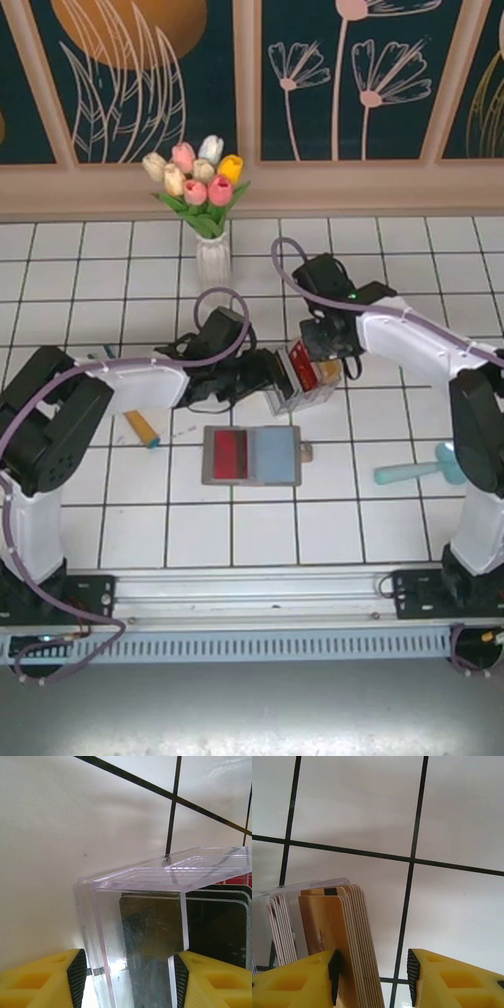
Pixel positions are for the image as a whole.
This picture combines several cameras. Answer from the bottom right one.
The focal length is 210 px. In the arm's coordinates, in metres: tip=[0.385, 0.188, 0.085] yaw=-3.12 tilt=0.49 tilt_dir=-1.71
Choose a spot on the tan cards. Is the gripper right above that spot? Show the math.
Tan cards: pixel (328, 924)
Spot straight below the gripper: (374, 960)
Error right in the picture: about -0.021 m
Error up in the picture: about 0.015 m
Picture right, in the arm's axes = (cos(yaw), sin(yaw)) = (cos(-3.12), sin(-3.12)) = (-1.000, -0.022)
Picture up, in the arm's axes = (-sin(yaw), cos(yaw)) = (0.022, -1.000)
Move = error right * picture right + error up * picture up = -0.021 * (-1.000, -0.022) + 0.015 * (0.022, -1.000) = (0.021, -0.015) m
Target = tip + move = (0.385, 0.188) + (0.021, -0.015) = (0.406, 0.173) m
Length of the move = sqrt(0.021^2 + (-0.015)^2) = 0.026 m
Lined up (within 0.02 m)? 0.026 >= 0.02, so no
